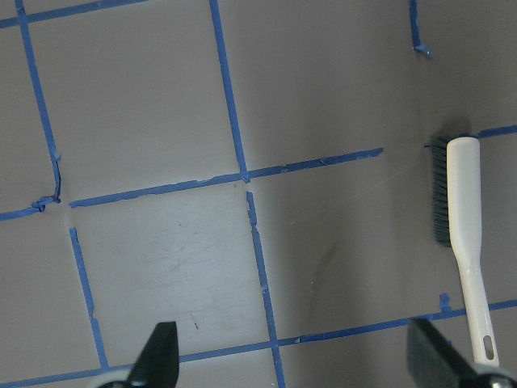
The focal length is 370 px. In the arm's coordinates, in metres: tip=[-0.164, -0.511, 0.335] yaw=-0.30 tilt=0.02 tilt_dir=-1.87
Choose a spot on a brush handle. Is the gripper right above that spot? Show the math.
Brush handle: at (478, 314)
Going straight down, the gripper lands at: (270, 207)
Gap right in the image ≈ 0.262 m
Gap up in the image ≈ -0.132 m
Image right, in the arm's axes = (cos(yaw), sin(yaw)) = (cos(-0.30), sin(-0.30)) = (0.955, -0.296)
Image up, in the arm's axes = (-sin(yaw), cos(yaw)) = (0.296, 0.955)
Move = gap right * image right + gap up * image up = 0.262 * (0.955, -0.296) + (-0.132) * (0.296, 0.955) = (0.211, -0.204) m
Target = tip + move = (-0.164, -0.511) + (0.211, -0.204) = (0.047, -0.715) m
Distance to move = sqrt(0.211^2 + (-0.204)^2) = 0.293 m
Lined up (within 0.02 m)? 0.293 >= 0.02, so no
